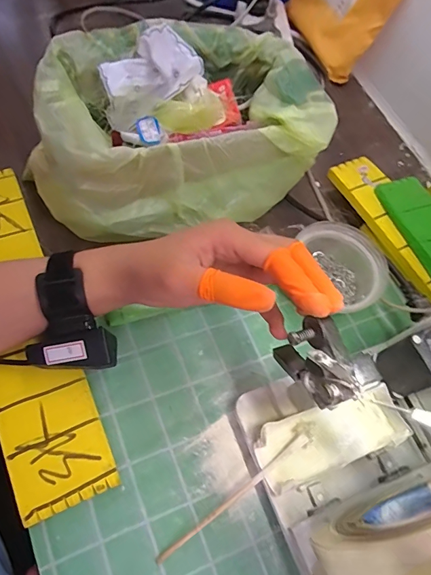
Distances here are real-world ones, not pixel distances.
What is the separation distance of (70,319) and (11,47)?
479mm

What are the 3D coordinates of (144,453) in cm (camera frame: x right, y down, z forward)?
(-6.2, 14.7, 33.0)

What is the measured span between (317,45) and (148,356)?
1.767ft

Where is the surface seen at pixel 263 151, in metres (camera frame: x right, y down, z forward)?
(0.045, -0.131, 0.400)

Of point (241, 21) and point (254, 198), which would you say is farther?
point (241, 21)

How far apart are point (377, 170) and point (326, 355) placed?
1.062 ft

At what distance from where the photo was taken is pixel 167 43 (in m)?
0.383

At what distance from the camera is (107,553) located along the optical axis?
29.3 cm

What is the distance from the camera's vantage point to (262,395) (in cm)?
35.6

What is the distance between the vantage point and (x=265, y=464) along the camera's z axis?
32.4 cm

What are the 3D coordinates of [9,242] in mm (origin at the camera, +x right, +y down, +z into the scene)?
(-213, -45, 394)

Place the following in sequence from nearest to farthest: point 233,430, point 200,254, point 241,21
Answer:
point 200,254 → point 233,430 → point 241,21

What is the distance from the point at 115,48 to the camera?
40.0cm

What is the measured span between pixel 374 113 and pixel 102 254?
19.22 inches

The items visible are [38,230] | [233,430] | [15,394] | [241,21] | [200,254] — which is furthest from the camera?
[241,21]

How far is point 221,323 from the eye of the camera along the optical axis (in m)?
0.405

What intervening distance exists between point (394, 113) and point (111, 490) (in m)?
0.627

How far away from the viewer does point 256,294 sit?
0.845ft

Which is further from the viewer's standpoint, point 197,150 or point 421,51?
point 421,51

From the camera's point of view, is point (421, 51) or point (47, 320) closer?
point (47, 320)

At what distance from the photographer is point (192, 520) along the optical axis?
1.032 ft

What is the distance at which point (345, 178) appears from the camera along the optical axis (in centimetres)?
48.3

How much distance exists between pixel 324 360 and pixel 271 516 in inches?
6.46
